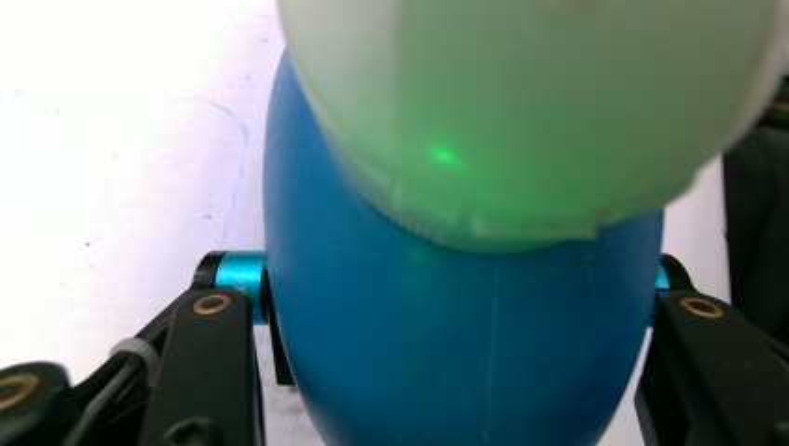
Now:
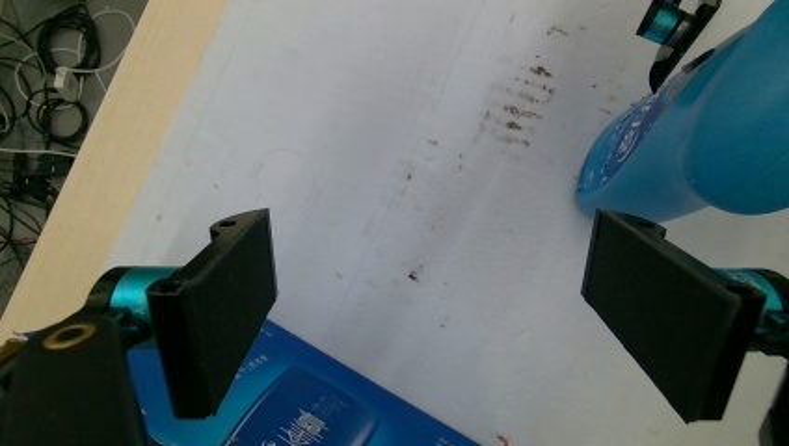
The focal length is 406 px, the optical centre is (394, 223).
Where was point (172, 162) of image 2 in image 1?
out of view
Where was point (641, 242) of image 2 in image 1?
on the gripper
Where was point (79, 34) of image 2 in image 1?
out of view
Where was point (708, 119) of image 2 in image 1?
moved
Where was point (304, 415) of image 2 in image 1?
out of view
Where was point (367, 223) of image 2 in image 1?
out of view
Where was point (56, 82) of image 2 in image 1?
out of view
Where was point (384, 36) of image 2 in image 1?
[100, 304]
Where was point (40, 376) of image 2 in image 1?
on the gripper
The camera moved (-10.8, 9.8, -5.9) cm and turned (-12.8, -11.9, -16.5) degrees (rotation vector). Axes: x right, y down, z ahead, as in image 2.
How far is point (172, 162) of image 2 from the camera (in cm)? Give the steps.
Same point in image 1: out of view, so can't triangulate
Depth by eye ≈ 34.1 cm
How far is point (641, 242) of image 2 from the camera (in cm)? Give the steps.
Same point in image 1: it moves with the camera, so can't triangulate
Depth by eye ≈ 8.6 cm
